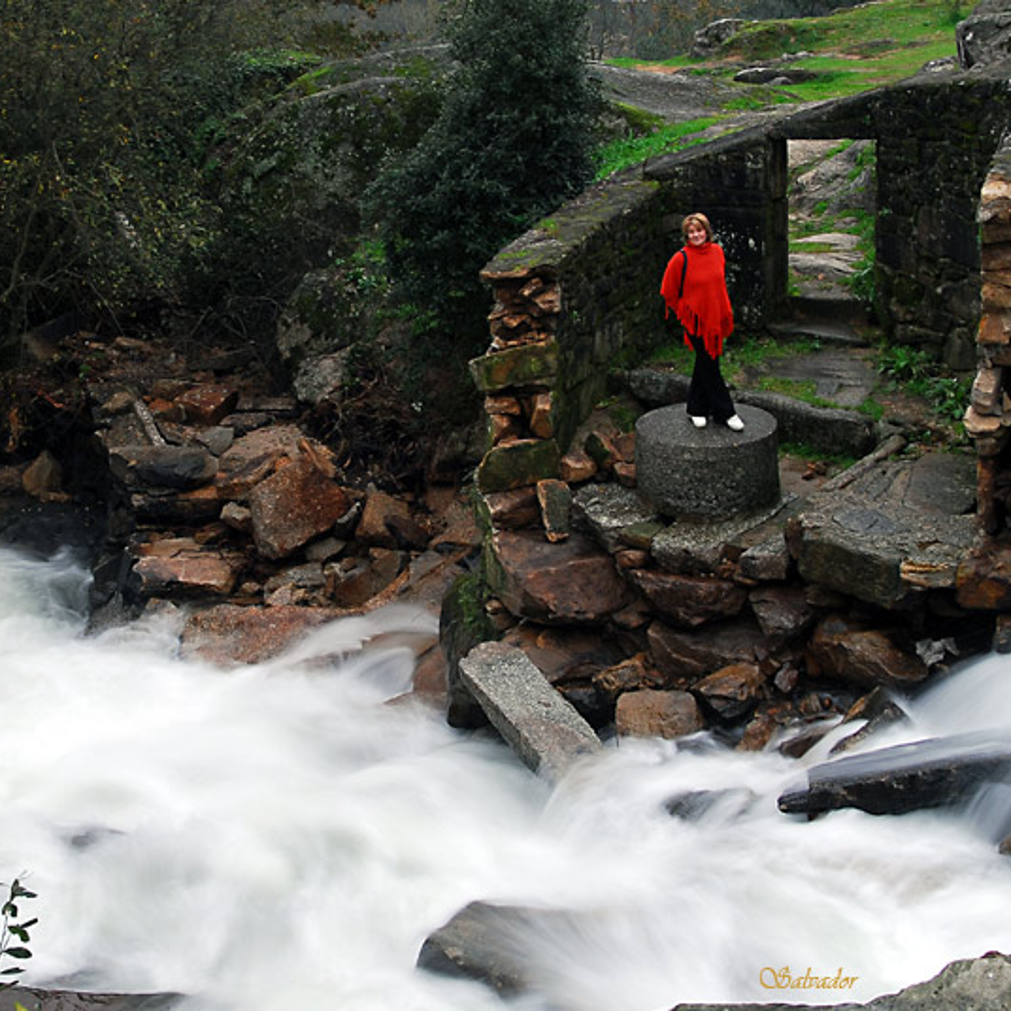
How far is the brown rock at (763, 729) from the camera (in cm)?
768.4
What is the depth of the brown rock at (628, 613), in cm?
846.9
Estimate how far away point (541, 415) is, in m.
9.03
